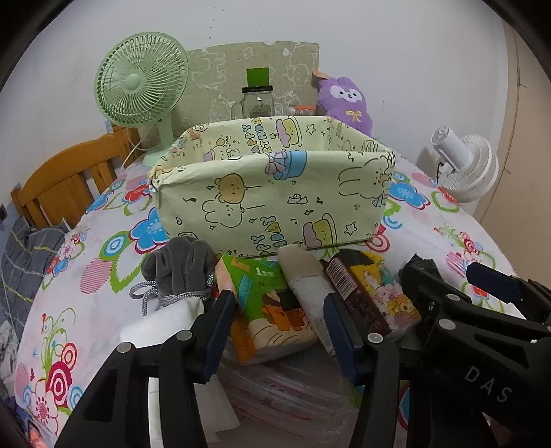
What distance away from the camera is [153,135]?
1.661ft

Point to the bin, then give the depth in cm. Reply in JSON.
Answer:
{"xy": [276, 193], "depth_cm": 15.0}

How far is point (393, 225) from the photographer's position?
0.227m

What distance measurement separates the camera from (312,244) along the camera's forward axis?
0.629 ft

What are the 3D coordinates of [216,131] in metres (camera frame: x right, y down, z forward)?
(-0.078, -0.139, 0.236)

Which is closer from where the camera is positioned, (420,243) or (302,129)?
(420,243)

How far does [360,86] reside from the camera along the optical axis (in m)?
0.485

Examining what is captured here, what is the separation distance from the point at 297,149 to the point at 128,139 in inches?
20.86

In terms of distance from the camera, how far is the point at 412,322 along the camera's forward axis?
104 millimetres

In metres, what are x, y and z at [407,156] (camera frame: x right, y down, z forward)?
(0.498, -0.326, 0.659)

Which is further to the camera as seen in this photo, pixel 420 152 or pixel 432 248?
pixel 420 152

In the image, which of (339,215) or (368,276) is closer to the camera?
(368,276)

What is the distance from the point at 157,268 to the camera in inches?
5.02

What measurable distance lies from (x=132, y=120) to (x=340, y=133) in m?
0.400

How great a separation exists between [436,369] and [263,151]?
0.280 meters

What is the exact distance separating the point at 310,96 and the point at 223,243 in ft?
1.832

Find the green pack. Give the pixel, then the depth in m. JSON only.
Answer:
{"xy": [272, 307], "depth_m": 0.120}

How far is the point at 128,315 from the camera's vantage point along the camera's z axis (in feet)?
0.488

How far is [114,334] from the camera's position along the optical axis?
13.3cm
